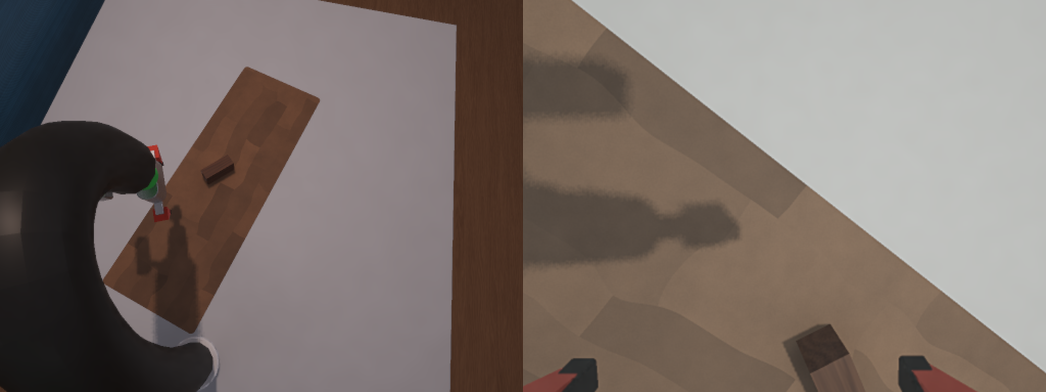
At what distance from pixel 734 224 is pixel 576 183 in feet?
0.285

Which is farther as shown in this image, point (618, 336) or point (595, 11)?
point (618, 336)

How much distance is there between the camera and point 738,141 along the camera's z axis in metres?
0.216

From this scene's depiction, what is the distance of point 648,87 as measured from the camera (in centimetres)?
20.2

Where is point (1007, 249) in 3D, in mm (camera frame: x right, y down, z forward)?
(155, 37, 267)

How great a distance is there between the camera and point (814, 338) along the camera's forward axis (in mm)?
241

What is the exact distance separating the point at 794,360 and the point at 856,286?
0.206 ft

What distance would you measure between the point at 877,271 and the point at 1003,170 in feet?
0.353

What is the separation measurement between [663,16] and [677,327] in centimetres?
17.3

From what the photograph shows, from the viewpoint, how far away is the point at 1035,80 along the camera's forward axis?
249mm

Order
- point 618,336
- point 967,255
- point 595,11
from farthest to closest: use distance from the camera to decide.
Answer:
point 967,255, point 618,336, point 595,11

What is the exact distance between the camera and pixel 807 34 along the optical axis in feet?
0.704

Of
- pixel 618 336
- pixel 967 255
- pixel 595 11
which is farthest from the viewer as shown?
pixel 967 255

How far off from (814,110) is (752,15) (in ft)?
0.202

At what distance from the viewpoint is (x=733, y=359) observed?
23.9cm

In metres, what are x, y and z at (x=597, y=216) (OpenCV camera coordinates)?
(-0.101, 0.011, 0.208)

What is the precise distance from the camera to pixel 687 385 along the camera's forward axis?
0.236 m

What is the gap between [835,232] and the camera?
0.238 m

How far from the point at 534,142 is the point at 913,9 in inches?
8.69

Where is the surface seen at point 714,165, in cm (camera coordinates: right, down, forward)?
(-3.9, -1.7, 21.6)

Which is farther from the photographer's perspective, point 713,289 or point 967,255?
point 967,255

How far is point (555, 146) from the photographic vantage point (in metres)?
0.198
